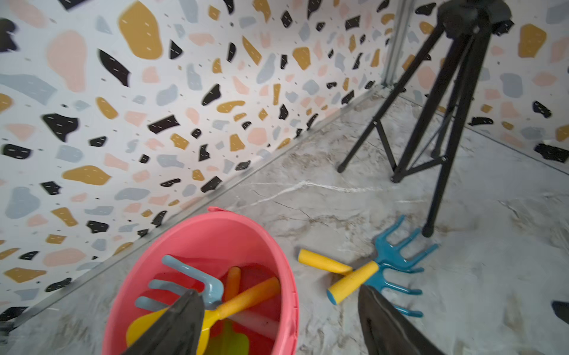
left or right of the jaws: the bucket located at 218,240
Tell me briefly. -> Left!
What's the distance from the claw tips to the yellow plastic scoop located at 267,289? Answer in inches. Tell me briefly. -> About 9.6 in straight-line.
What forward advance puts the fingertips level with the bucket located at 218,240? Answer in inches. Tell me briefly. -> Roughly 6.8 in.
